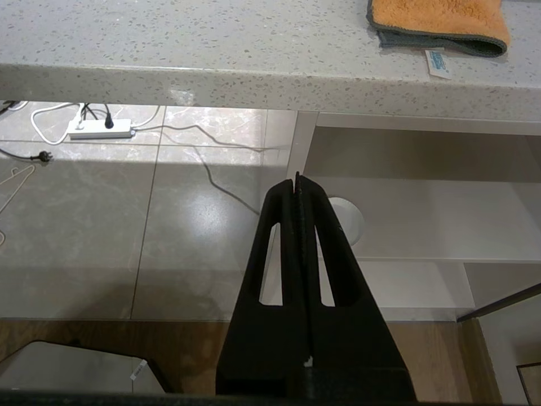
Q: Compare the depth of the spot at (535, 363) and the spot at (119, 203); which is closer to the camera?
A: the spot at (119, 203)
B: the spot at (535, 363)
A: B
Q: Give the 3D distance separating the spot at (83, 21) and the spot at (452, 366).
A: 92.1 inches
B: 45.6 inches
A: B
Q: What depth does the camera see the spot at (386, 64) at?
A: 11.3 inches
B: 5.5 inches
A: A
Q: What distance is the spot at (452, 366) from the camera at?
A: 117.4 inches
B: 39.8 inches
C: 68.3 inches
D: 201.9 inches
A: B
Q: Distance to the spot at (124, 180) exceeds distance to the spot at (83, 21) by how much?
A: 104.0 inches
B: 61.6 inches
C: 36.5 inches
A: C
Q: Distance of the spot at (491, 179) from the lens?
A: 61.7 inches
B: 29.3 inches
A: B
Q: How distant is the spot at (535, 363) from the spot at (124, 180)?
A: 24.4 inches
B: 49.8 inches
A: B
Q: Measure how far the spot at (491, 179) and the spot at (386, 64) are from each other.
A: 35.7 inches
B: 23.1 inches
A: B
